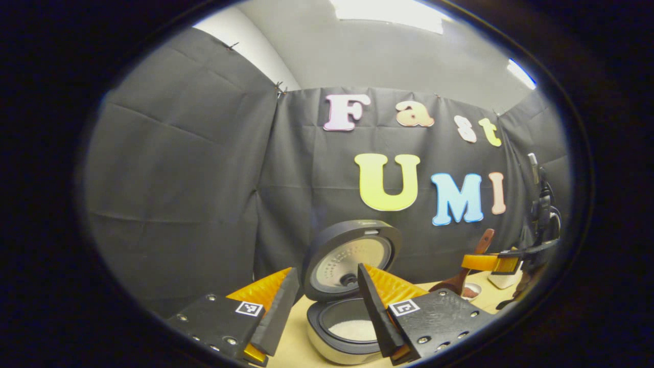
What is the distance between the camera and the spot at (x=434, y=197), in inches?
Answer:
roughly 28.7in
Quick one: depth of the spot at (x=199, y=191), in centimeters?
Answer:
roughly 51.4cm
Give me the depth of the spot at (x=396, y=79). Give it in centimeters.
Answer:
roughly 176.9cm
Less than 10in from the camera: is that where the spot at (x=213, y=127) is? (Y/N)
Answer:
N
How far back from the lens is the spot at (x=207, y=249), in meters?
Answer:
roughly 0.503m
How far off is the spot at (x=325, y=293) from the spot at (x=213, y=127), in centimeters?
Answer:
roughly 83.6cm
